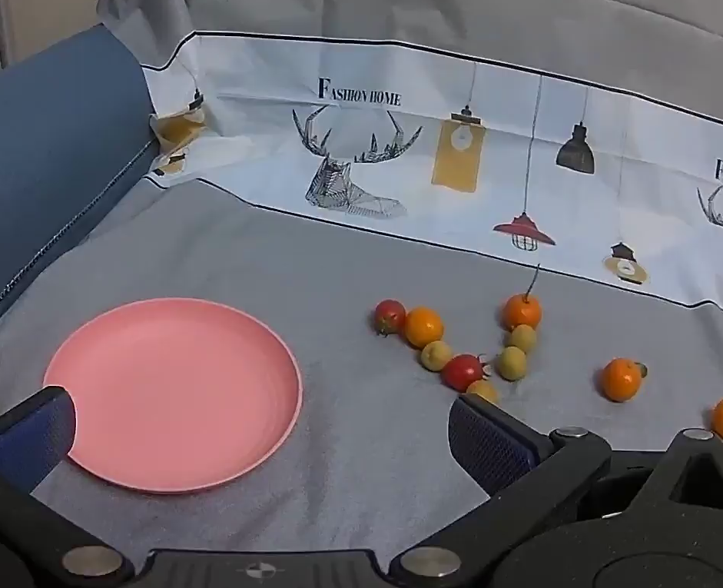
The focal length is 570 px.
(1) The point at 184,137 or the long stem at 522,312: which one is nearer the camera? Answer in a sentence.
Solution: Of the point at 184,137 and the long stem at 522,312, the shallower in depth is the long stem at 522,312.
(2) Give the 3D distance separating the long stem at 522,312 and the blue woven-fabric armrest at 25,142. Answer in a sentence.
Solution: The straight-line distance between the long stem at 522,312 and the blue woven-fabric armrest at 25,142 is 50.3 cm.
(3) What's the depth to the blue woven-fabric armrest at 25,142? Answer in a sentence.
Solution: In this image, the depth of the blue woven-fabric armrest at 25,142 is roughly 46.4 cm.
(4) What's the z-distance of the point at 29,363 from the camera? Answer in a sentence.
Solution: From where the picture was taken, the point at 29,363 is about 40.6 cm away.
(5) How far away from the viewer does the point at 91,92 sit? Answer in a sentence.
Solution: The distance between the camera and the point at 91,92 comes out to 57.5 cm.
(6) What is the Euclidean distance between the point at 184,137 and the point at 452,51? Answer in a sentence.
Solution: The distance separating the point at 184,137 and the point at 452,51 is roughly 38.2 cm.
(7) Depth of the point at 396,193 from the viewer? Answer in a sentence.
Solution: The distance from the camera to the point at 396,193 is 72.1 cm.
